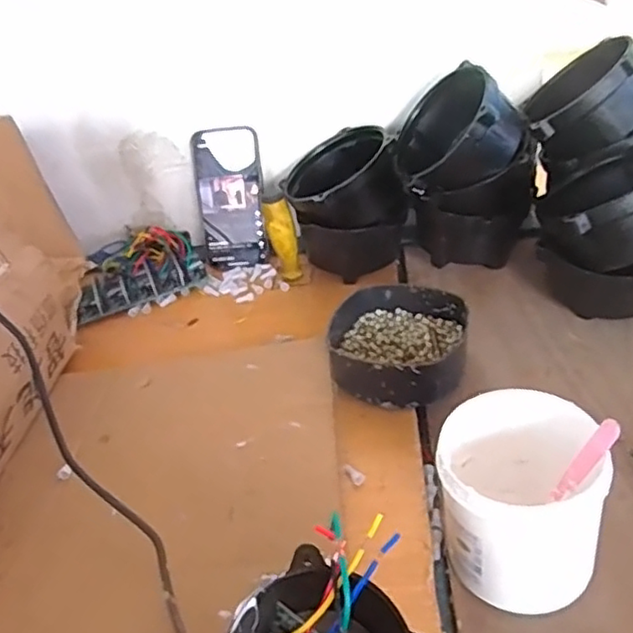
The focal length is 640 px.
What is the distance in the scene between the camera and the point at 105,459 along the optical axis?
1.766ft

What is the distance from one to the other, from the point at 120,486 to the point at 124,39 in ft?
2.038

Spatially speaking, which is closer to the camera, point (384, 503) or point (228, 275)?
point (384, 503)

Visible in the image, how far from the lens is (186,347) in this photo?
0.666m

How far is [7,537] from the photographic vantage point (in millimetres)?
490

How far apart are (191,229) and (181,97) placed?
0.242 metres

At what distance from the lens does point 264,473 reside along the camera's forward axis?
50.2 centimetres

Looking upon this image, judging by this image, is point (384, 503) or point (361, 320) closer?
point (384, 503)

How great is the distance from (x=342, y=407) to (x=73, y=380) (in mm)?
273

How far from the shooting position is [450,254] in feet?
2.299

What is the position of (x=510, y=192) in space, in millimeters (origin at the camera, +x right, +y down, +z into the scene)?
(196, -125, 647)

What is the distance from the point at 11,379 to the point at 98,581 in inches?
7.19

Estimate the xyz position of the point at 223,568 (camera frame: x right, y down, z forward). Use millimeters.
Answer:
(-64, 175, 446)

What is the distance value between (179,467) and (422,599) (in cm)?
21.6

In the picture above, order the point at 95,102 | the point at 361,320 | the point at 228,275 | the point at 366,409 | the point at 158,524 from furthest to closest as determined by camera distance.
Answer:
the point at 95,102, the point at 228,275, the point at 361,320, the point at 366,409, the point at 158,524

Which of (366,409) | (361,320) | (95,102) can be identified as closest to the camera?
(366,409)

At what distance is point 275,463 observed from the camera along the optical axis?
508 mm

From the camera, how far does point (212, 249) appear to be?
79.7 centimetres

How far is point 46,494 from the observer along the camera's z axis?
0.517 m

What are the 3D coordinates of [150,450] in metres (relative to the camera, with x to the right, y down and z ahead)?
(-0.139, 0.112, 0.538)

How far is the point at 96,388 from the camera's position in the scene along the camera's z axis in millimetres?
616

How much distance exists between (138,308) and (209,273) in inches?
3.71
